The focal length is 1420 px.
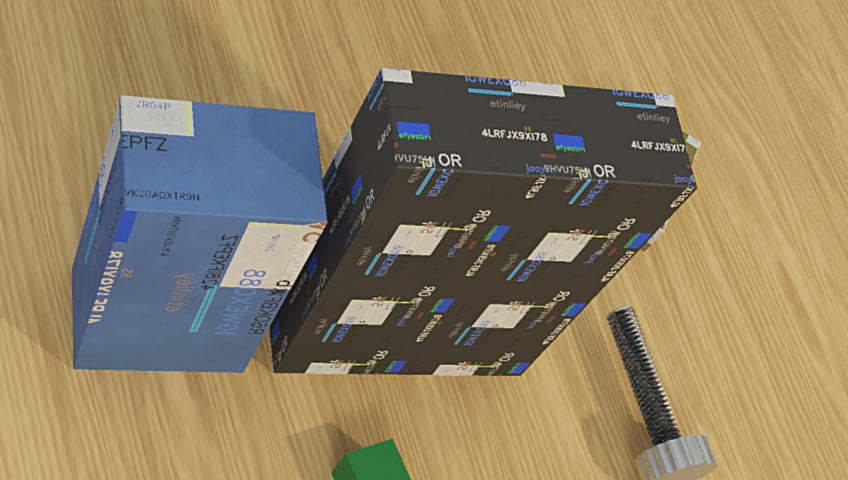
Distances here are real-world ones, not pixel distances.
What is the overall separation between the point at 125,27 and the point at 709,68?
1.491ft

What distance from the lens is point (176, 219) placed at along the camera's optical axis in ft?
2.224

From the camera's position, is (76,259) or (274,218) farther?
(76,259)

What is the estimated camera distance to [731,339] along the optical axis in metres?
0.984

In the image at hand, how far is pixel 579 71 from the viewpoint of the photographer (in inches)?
41.80

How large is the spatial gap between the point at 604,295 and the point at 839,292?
19.6 cm

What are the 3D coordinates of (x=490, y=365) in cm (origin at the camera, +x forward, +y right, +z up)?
(88.7, 4.2, -7.8)

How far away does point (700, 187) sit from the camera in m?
1.045

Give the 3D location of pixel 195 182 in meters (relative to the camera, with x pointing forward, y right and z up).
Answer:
(0.684, -0.110, 0.028)

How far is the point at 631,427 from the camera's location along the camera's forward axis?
919mm

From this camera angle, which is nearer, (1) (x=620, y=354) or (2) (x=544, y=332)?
(2) (x=544, y=332)

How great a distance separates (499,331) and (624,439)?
0.433ft

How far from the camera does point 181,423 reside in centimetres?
81.6

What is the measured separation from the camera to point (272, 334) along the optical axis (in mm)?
857

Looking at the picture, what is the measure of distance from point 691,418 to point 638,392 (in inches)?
2.23

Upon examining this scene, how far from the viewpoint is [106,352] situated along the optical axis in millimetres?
795

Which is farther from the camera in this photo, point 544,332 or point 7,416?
point 544,332
